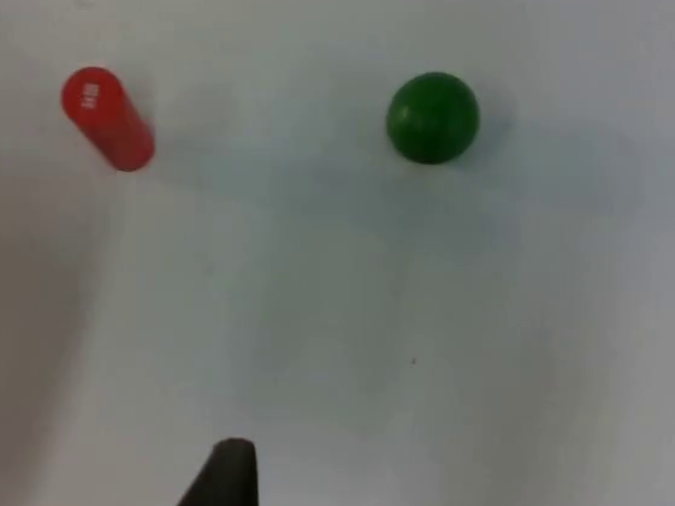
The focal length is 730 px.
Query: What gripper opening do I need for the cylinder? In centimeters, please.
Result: roughly 2.6 cm
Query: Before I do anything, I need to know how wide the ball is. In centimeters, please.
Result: roughly 4.4 cm
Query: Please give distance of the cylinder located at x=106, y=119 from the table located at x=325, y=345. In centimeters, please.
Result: roughly 14.9 cm
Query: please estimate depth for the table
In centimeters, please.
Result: roughly 36.6 cm
